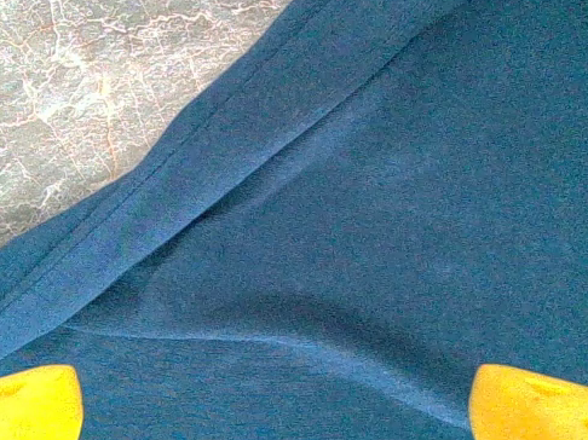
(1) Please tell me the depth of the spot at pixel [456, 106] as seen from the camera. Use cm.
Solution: 15.5 cm.
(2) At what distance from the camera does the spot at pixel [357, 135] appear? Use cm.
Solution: 16.3 cm.
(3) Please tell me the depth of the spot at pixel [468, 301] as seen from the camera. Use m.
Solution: 0.166 m.
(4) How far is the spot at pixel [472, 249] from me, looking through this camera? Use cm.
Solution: 16.3 cm.
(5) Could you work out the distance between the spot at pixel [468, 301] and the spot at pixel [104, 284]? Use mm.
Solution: 135 mm.
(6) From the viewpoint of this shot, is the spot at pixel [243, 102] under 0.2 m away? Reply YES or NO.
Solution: YES.
